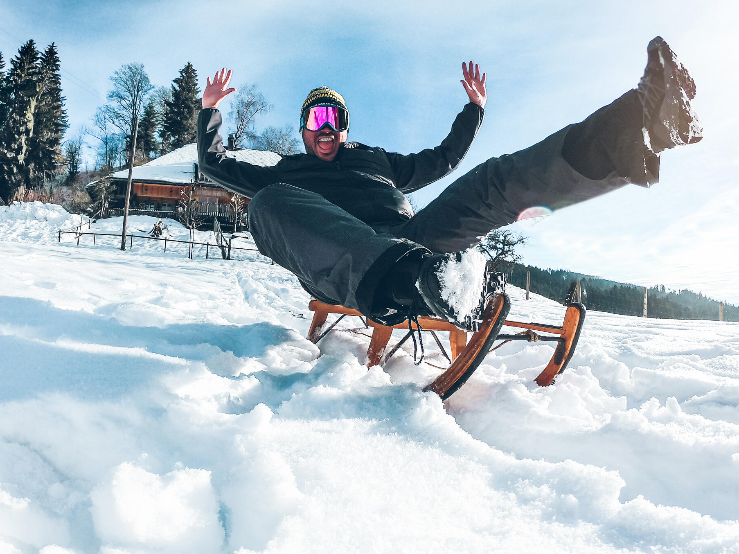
- From end to end, how long is the snow-covered boot at 667,100? Report lengths in m. Answer in JSON.
- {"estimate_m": 0.25}
- The snow-covered boot at 667,100 — how wide is it in reality? Report lengths in m. Answer in JSON.
- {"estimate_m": 0.12}
